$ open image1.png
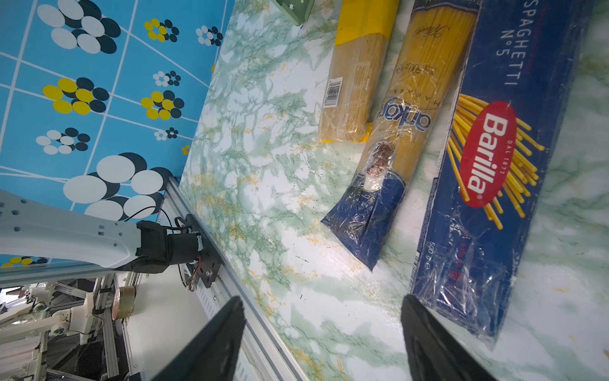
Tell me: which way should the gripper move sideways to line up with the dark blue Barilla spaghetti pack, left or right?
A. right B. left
A. right
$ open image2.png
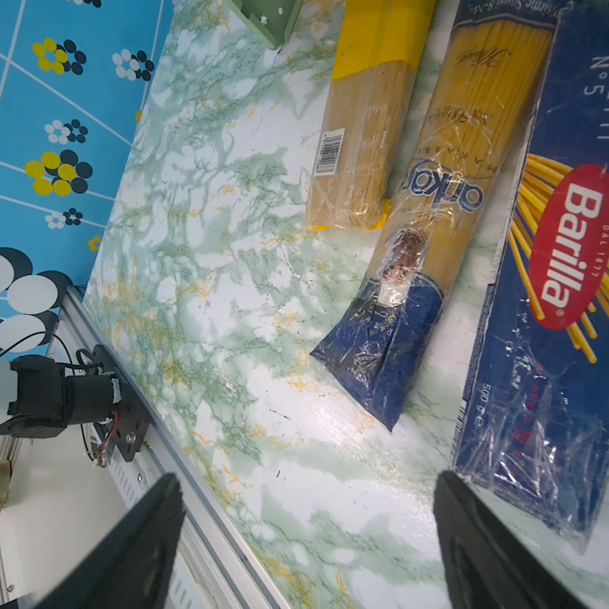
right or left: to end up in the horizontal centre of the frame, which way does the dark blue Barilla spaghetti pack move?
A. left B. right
A. left
